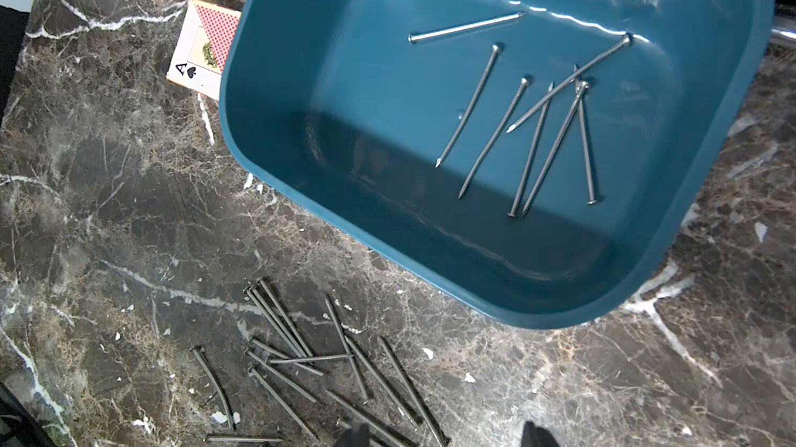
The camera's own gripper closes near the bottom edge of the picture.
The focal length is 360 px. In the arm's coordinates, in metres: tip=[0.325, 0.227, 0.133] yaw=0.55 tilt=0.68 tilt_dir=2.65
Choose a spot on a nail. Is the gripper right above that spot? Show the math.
Nail: at (496, 48)
Where the gripper would land: (521, 355)
Gap right in the picture ≈ -0.010 m
Gap up in the picture ≈ 0.168 m
Picture right, in the arm's axes = (cos(yaw), sin(yaw)) = (cos(0.55), sin(0.55)) = (0.853, 0.523)
Picture up, in the arm's axes = (-sin(yaw), cos(yaw)) = (-0.523, 0.853)
Move = gap right × picture right + gap up × picture up = -0.010 × (0.853, 0.523) + 0.168 × (-0.523, 0.853) = (-0.096, 0.138) m
Goal = tip + move = (0.325, 0.227) + (-0.096, 0.138) = (0.229, 0.365) m
Distance to move = √((-0.096)² + 0.138²) = 0.168 m
Lined up (within 0.02 m)? 0.168 ≥ 0.02, so no
